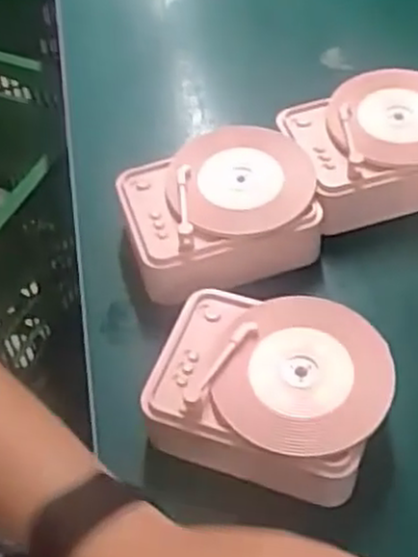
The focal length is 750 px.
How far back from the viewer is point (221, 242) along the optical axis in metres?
0.485

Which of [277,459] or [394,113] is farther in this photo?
[394,113]

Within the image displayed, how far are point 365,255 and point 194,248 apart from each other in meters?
0.129

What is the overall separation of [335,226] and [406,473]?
0.593 feet

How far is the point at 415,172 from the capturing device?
1.705ft

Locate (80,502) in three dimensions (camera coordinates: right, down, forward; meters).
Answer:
(-0.058, 0.101, 0.335)

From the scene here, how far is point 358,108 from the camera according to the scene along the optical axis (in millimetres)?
554

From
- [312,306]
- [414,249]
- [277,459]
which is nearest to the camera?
[277,459]

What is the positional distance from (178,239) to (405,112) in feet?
0.654

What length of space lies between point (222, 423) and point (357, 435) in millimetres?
72

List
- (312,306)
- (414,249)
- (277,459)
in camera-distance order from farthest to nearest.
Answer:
(414,249) > (312,306) > (277,459)

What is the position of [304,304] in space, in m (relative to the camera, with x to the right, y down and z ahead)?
(0.057, 0.015, 0.448)

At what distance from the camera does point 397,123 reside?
0.549 metres

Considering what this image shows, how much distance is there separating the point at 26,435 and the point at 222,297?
154mm

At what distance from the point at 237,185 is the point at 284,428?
185 mm

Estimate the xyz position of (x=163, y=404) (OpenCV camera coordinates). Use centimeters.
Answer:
(-2.6, 7.1, 42.0)

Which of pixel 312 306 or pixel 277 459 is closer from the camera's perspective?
pixel 277 459

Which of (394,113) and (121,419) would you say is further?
(394,113)

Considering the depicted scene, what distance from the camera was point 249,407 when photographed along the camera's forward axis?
0.411m

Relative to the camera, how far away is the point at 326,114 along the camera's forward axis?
0.552 metres

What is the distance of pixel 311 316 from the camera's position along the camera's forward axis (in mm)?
440

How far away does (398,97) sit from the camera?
0.551m

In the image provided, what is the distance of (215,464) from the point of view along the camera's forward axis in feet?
1.414
